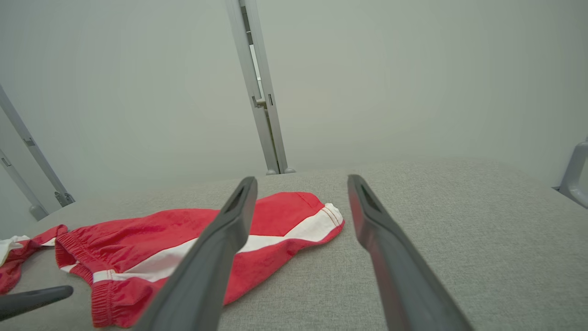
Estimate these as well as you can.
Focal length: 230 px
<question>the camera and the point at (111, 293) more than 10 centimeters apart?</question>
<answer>Yep</answer>
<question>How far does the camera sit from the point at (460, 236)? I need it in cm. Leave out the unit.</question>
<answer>26.9</answer>
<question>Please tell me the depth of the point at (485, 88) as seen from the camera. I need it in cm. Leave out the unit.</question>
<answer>63.6</answer>
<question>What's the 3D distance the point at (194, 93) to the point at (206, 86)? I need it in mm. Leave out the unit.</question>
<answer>53</answer>
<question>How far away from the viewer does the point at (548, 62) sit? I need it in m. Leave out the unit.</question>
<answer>0.586</answer>
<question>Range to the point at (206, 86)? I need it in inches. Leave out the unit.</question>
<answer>28.7</answer>
